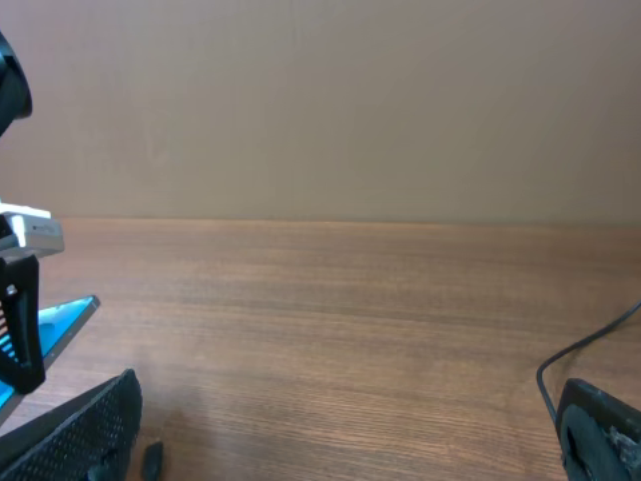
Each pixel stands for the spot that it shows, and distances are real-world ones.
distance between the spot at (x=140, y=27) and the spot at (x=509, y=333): 0.599 meters
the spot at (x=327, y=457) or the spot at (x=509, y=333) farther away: the spot at (x=509, y=333)
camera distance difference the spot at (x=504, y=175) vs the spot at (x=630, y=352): 0.219 meters
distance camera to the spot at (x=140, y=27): 0.601 meters
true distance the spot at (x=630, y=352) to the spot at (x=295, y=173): 0.458 meters
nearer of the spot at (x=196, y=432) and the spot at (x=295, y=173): the spot at (x=196, y=432)
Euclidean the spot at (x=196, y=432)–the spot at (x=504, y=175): 0.464 meters
